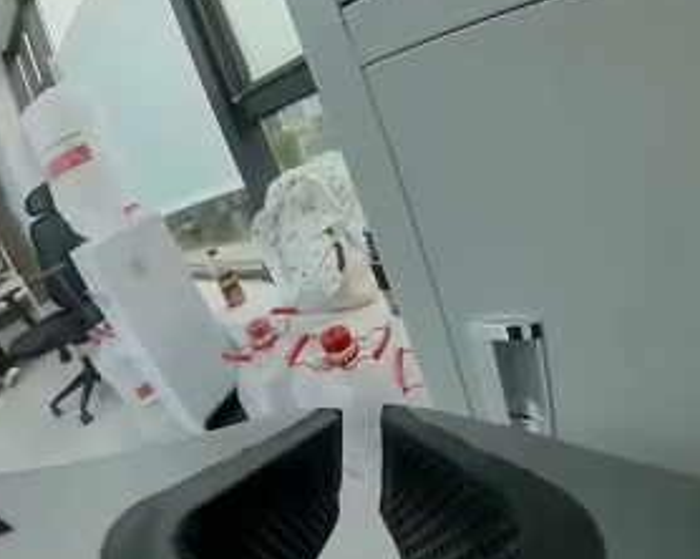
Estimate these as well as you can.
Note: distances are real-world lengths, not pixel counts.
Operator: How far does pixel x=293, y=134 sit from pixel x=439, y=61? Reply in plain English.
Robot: The estimated distance from pixel x=293, y=134 to pixel x=439, y=61 is 46.5 in.
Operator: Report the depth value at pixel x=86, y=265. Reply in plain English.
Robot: Pixel x=86, y=265 sits 44.6 in from the camera.
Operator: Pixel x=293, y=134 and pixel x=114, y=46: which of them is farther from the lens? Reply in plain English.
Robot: Depth comparison of pixel x=293, y=134 and pixel x=114, y=46: the farther is pixel x=114, y=46.
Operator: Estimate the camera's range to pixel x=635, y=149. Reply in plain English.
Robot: Measured from the camera, pixel x=635, y=149 is 4.8 in away.
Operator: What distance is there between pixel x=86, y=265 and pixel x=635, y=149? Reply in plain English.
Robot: The distance of pixel x=86, y=265 from pixel x=635, y=149 is about 55.6 in.
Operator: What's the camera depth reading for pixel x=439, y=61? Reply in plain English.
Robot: The image puts pixel x=439, y=61 at a depth of 5.6 in.
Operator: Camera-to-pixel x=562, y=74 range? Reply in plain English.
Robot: The camera is separated from pixel x=562, y=74 by 4.8 in.
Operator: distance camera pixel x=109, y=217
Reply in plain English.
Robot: Pixel x=109, y=217 has a depth from the camera of 44.0 in.
